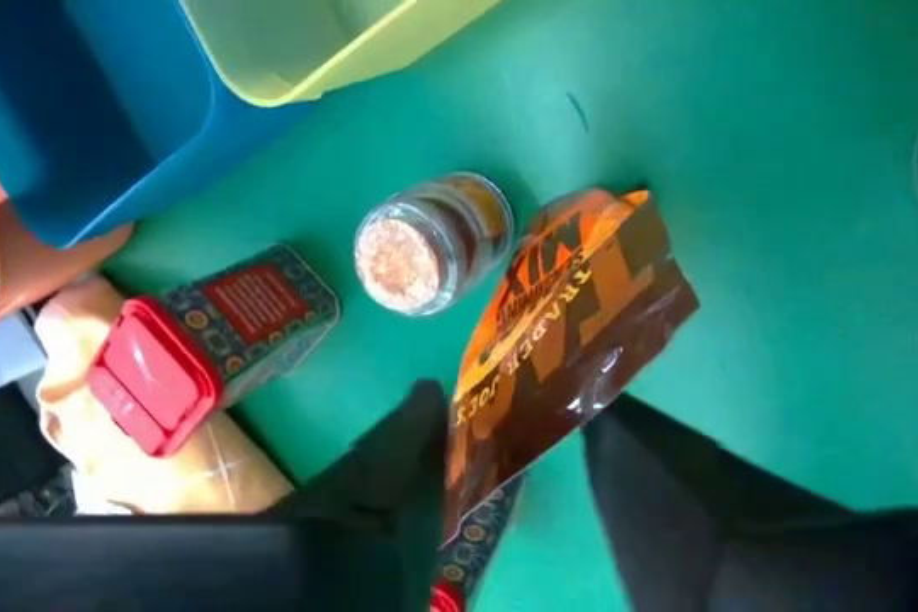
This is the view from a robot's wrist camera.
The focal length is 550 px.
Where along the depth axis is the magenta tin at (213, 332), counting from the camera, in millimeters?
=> 203 millimeters
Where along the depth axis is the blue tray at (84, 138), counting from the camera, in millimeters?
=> 251 millimeters
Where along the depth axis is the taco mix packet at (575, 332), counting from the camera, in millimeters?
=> 82 millimeters
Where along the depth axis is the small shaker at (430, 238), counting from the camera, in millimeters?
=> 170 millimeters
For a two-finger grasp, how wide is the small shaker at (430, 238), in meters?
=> 0.039 meters
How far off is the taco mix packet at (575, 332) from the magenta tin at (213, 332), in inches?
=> 6.4 inches
